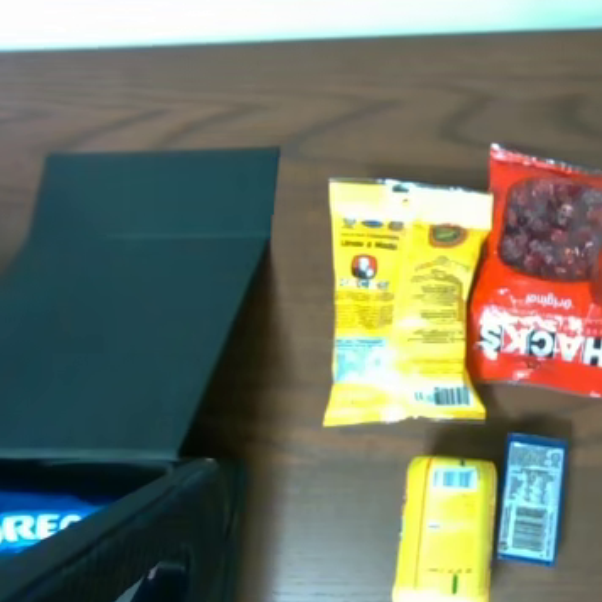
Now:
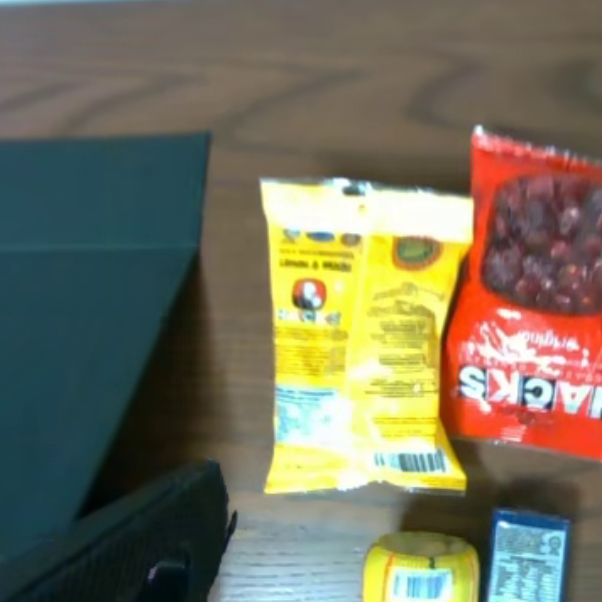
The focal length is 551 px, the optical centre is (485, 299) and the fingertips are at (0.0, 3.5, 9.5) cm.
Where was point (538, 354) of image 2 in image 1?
[542, 312]
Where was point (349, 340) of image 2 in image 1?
[395, 300]
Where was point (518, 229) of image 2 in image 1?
[526, 219]
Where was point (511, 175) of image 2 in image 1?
[520, 179]
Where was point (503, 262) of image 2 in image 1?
[514, 244]
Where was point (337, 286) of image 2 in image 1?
[386, 260]
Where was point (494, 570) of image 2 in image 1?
[508, 480]
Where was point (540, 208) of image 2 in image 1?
[543, 204]
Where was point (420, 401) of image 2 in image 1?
[451, 346]
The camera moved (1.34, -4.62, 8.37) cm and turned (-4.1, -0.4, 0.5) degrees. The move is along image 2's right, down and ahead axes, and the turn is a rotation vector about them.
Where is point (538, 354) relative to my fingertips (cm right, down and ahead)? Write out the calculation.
Match in image 1: (542, 312)
Lens distortion: small
Corrected for the turn = (542, 312) rotated by (4.1, 0.4, -0.5) degrees = (546, 272)
Shift in y = 272 - 354 = -82 px
Pixels from centre = 272 - 299 = -27 px
Depth = (focal length * move down - pixels from centre * move ahead) / shift = (551 * (-4.62) - (-27) * 8.37) / (-82) = (-2545.62 - (-225.99)) / (-82) = -2319.63 / (-82) = 28.3 cm
Right of the camera = (x - centre x) * depth / focal length = (538 - 485) * 28.3 / 551 = 2.7 cm
Down from the camera = (y - centre y) * depth / focal length = (354 - 299) * 28.3 / 551 = 2.8 cm
Offset = (right, down, depth) - fingertips = (2.7, 2.8, 28.3) - (0.0, 3.5, 9.5) = (2.7, -0.7, 18.8) cm
Would closing now pinch that exact spot? no
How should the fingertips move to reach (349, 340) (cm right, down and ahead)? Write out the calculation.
Match in image 1: (395, 300)
Lens distortion: small
Corrected for the turn = (395, 300) rotated by (4.1, 0.4, -0.5) degrees = (399, 261)
Shift in y = 261 - 340 = -79 px
Pixels from centre = 261 - 299 = -38 px
Depth = (focal length * move down - pixels from centre * move ahead) / shift = (551 * (-4.62) - (-38) * 8.37) / (-79) = (-2545.62 - (-318.06)) / (-79) = -2227.56 / (-79) = 28.2 cm
Right of the camera = (x - centre x) * depth / focal length = (349 - 485) * 28.2 / 551 = -7.0 cm
Down from the camera = (y - centre y) * depth / focal length = (340 - 299) * 28.2 / 551 = 2.1 cm
Offset = (right, down, depth) - fingertips = (-7.0, 2.1, 28.2) - (0.0, 3.5, 9.5) = (-7.0, -1.4, 18.7) cm
Would closing now pinch that exact spot? no
